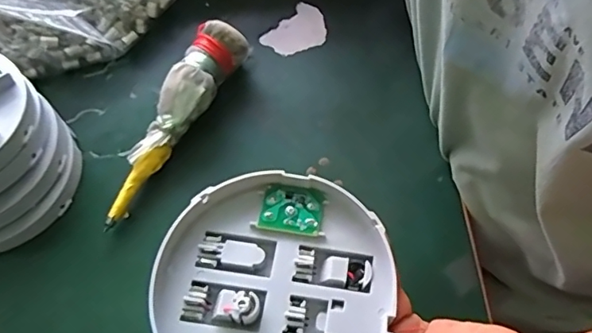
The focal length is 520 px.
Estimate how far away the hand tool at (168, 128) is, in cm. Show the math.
Opposite edges: (237, 29), (106, 225)
True size across the line of sight: about 15.5 cm
Size in the image = sqrt((237 - 106)^2 + (225 - 29)^2) = 236 px
Distance from the camera = focal length * true size / size in the image = 520 * 15.5 / 236 = 34.2 cm
